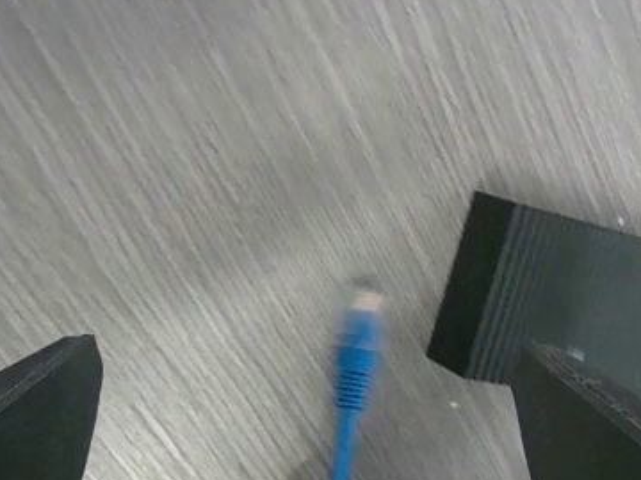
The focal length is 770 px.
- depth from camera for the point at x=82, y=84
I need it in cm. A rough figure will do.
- 24 centimeters
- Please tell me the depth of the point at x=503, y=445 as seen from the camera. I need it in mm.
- 316 millimeters
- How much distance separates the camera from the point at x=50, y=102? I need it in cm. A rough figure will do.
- 23 centimeters
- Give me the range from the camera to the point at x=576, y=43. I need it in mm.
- 293 millimeters
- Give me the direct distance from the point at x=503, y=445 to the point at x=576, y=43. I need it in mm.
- 163 millimeters
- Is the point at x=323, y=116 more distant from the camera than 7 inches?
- yes
